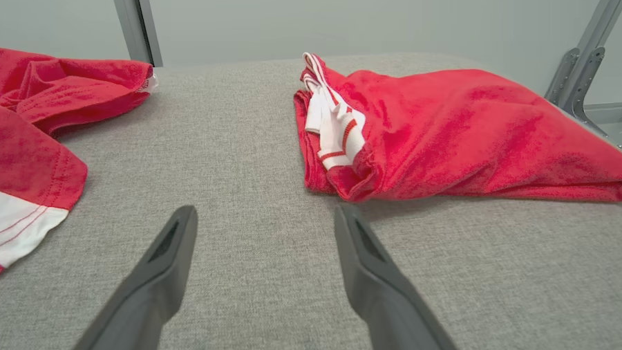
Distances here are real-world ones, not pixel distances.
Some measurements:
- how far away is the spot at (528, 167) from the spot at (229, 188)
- 18 cm
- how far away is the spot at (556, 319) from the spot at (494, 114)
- 13 cm
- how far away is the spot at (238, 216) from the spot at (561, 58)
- 101 cm
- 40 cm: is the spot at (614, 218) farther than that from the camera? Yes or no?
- no
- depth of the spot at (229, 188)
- 21 cm
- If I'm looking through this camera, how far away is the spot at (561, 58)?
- 91 cm
